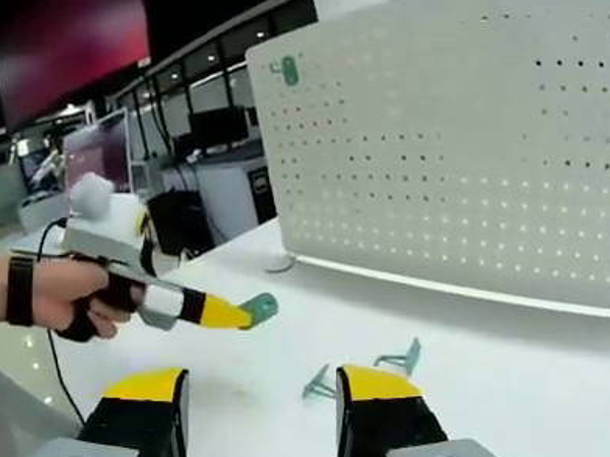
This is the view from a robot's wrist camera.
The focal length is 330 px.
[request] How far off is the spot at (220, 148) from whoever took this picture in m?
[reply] 3.017 metres
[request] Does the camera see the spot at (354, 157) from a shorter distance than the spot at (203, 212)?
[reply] yes
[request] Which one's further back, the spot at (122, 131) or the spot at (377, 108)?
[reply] the spot at (122, 131)
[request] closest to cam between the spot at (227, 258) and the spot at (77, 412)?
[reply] the spot at (77, 412)
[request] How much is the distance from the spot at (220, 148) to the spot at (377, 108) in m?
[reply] 2.850 metres
